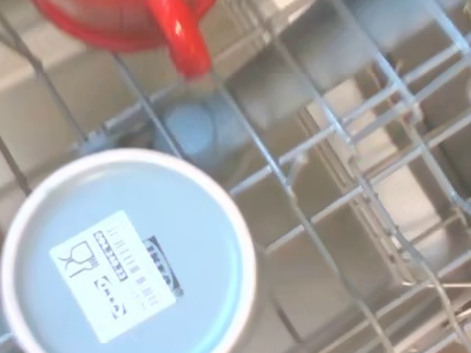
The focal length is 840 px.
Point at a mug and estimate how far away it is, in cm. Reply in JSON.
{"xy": [127, 272], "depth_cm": 25.4}
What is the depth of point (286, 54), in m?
0.373
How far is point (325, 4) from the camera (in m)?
0.377
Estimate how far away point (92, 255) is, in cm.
25.4
